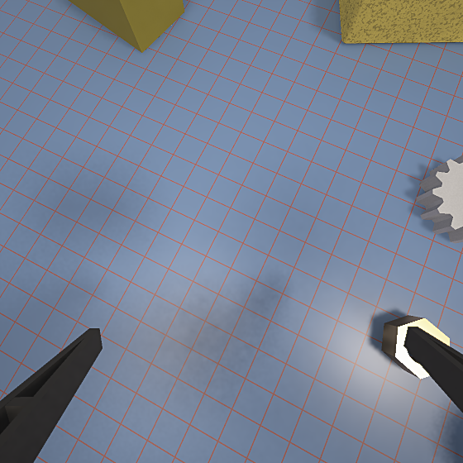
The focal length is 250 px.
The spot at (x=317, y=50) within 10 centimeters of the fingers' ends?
No.
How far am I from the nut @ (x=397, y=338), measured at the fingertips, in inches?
3.6 inches, roughly.
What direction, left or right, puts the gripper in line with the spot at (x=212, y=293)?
Hmm, left.
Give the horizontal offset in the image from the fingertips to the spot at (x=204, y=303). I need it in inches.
Close to 0.9 inches left.
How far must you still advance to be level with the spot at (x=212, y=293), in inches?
It's 2.6 inches.
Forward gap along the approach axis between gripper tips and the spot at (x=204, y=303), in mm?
Approx. 63 millimeters.
